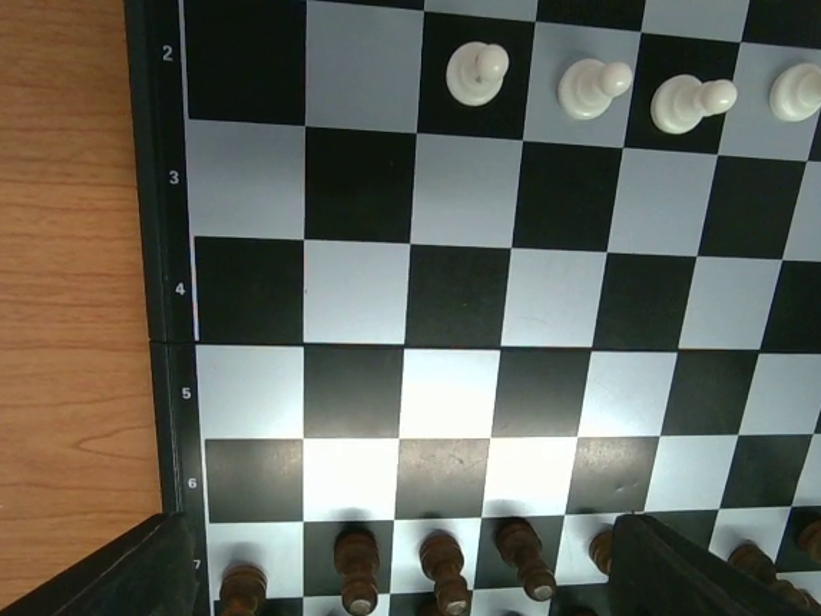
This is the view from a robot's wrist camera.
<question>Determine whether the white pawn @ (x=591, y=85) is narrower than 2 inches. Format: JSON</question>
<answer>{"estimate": true}</answer>
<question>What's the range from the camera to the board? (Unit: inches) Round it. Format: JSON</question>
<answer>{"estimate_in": 7}</answer>
